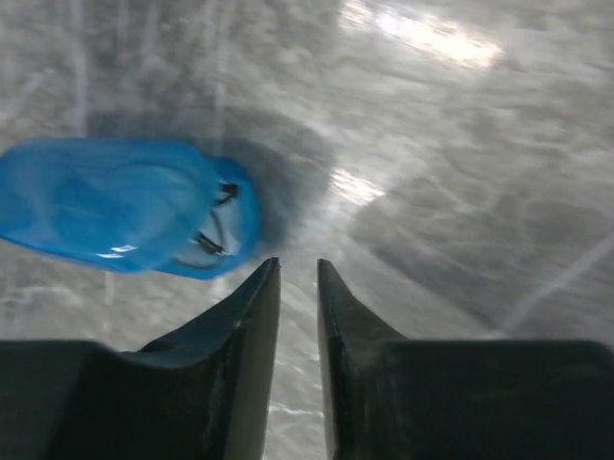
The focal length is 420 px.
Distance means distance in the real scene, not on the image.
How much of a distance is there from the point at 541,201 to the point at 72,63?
9.82 inches

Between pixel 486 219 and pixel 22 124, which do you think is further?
pixel 22 124

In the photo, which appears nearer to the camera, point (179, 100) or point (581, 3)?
point (581, 3)

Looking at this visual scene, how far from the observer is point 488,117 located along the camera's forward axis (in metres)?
0.13

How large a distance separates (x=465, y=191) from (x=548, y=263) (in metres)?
0.03

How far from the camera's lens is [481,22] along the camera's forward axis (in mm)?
120

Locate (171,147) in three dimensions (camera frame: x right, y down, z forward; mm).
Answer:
(-52, -31, 160)

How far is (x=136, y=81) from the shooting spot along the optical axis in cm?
21.1

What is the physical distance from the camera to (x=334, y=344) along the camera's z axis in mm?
77

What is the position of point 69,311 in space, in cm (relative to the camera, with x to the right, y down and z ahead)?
(-18.8, 6.4, 33.4)

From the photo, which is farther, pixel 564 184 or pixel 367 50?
pixel 367 50

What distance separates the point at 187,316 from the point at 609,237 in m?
0.21

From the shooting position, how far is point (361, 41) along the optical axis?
0.462 ft

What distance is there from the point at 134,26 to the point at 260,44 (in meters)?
0.08

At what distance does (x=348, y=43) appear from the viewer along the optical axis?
14.4 centimetres

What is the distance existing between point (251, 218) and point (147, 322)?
0.14 m

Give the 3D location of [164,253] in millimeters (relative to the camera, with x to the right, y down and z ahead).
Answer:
(-49, 8, 146)

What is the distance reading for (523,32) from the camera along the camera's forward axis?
115mm

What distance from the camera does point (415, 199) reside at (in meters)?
0.15

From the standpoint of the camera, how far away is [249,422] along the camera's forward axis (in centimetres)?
8.9

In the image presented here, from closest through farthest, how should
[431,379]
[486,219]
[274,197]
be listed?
[431,379] → [486,219] → [274,197]

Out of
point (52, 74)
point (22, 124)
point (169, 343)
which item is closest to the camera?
point (169, 343)

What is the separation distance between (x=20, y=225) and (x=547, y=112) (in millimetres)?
199
